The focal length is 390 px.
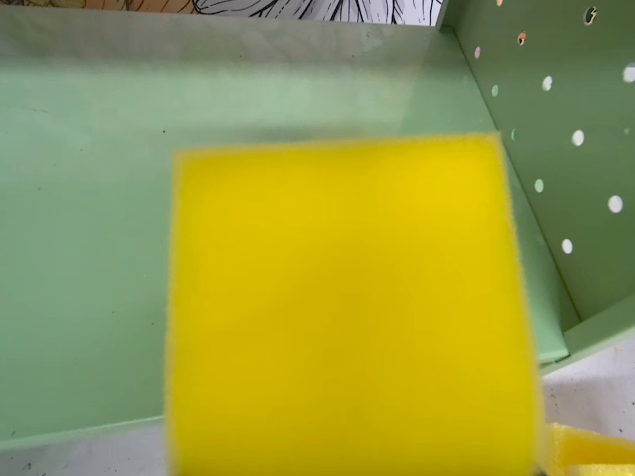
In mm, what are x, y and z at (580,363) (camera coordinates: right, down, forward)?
(195, 87, 272)

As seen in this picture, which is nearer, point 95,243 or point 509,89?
point 95,243

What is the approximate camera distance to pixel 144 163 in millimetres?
174

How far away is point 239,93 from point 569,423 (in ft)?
0.933

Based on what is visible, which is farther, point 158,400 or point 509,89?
point 509,89

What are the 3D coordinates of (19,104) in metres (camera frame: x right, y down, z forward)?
(-0.128, -0.055, 0.185)

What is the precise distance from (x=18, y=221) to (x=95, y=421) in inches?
3.07

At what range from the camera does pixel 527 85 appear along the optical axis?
0.172 metres

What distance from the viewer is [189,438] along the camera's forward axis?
0.071 metres

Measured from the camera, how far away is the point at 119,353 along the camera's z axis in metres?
0.139

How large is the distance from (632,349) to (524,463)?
299 mm

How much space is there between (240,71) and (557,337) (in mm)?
187

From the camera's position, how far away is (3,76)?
19.1cm

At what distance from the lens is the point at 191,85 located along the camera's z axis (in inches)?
7.76

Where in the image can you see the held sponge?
(350, 336)

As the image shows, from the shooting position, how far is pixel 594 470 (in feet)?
0.596

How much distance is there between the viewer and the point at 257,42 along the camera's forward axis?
8.51 inches

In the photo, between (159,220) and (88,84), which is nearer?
(159,220)
